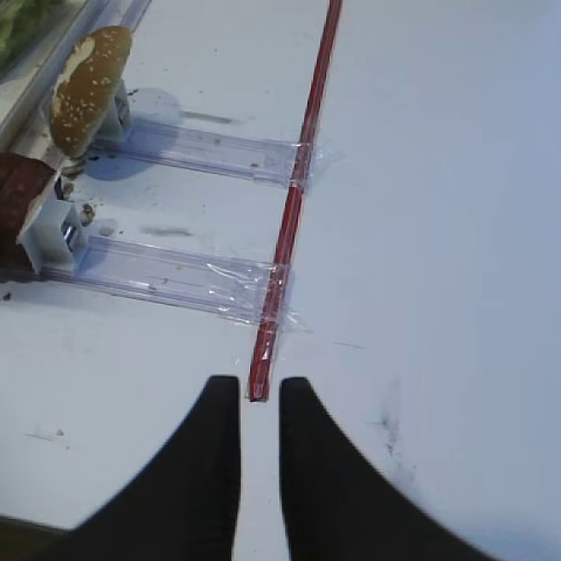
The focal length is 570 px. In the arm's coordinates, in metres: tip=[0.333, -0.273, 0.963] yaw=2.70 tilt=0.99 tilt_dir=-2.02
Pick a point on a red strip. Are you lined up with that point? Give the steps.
Red strip: pixel (292, 210)
Spot straight below the gripper: (249, 552)
Offset right in the image ~ 0.026 m
Offset up in the image ~ 0.202 m
Image right, in the arm's axes = (cos(yaw), sin(yaw)) = (cos(2.70), sin(2.70)) = (-0.904, 0.427)
Image up, in the arm's axes = (-sin(yaw), cos(yaw)) = (-0.427, -0.904)
Move = offset right * image right + offset up * image up = 0.026 * (-0.904, 0.427) + 0.202 * (-0.427, -0.904) = (-0.110, -0.172) m
Goal = tip + move = (0.333, -0.273) + (-0.110, -0.172) = (0.223, -0.445) m
Distance to move = sqrt((-0.110)**2 + (-0.172)**2) = 0.204 m
Lined up (within 0.02 m)? 0.204 >= 0.02, so no
